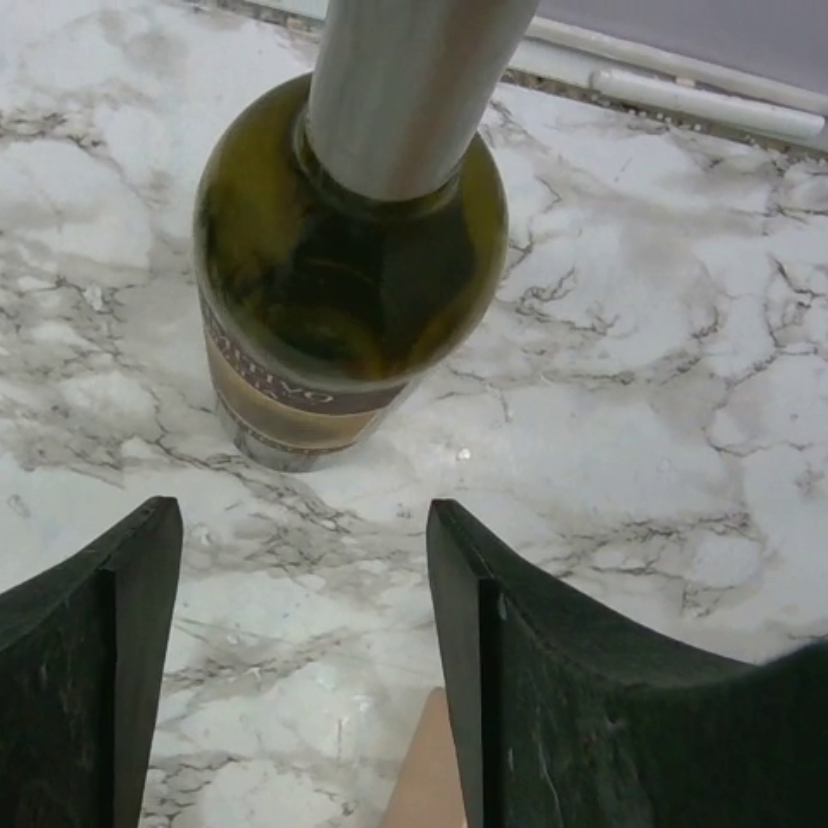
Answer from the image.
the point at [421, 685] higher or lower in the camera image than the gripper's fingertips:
lower
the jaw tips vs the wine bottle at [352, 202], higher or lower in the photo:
lower
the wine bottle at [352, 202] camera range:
5 inches
